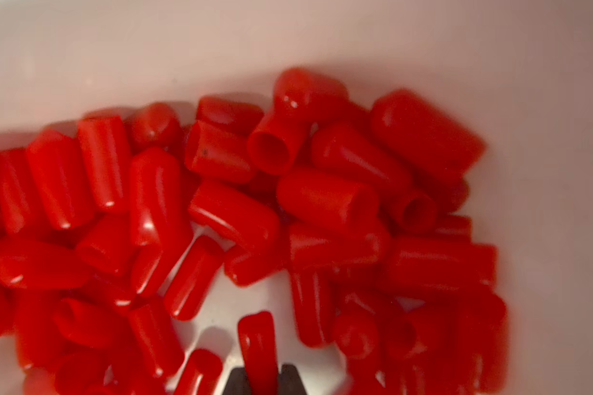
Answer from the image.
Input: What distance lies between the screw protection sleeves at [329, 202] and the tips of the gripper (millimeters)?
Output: roughly 58 millimeters
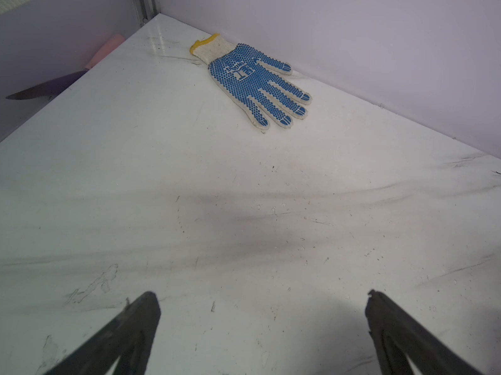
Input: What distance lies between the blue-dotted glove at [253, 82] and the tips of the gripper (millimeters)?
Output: roughly 345 millimeters
